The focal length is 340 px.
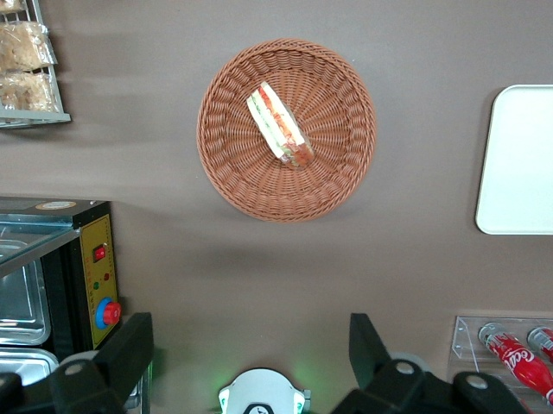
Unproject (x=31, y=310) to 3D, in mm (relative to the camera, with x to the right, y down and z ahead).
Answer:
(-398, 159, 536)

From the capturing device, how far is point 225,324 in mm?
698

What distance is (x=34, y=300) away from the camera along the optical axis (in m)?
0.531

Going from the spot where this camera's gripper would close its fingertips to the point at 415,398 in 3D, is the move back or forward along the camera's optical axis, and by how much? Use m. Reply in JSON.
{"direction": "back", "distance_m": 0.071}

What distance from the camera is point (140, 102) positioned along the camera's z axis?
1.950ft

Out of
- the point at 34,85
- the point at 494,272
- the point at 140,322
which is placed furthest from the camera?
the point at 494,272

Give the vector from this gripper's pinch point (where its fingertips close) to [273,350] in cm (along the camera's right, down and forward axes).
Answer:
(0.1, 24.4, 54.6)

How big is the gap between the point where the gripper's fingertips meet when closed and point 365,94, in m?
0.462

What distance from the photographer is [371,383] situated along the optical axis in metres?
0.097

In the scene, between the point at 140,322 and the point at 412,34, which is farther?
the point at 412,34

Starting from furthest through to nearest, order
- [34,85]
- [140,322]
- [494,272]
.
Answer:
1. [494,272]
2. [34,85]
3. [140,322]

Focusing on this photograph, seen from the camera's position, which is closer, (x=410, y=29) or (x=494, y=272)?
(x=410, y=29)

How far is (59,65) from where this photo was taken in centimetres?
58.2

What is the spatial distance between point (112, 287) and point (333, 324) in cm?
44.7

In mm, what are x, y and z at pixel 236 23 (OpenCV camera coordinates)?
(-72, -316, 560)

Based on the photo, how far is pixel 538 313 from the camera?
26.42 inches

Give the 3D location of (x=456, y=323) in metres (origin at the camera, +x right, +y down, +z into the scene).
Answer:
(0.364, 0.231, 0.682)

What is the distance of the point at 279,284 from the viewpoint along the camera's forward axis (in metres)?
0.672

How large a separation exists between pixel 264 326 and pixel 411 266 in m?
0.321

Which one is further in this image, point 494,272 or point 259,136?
point 494,272

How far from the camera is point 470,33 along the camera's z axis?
1.816ft

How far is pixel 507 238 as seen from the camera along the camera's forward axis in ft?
2.086

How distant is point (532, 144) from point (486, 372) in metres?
0.476

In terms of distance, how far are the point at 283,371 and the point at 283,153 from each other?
0.487 m

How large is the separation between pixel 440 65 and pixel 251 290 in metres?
0.537

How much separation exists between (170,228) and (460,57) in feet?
1.977

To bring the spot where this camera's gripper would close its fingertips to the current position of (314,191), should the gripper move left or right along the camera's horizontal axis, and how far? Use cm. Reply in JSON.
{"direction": "right", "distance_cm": 7.5}
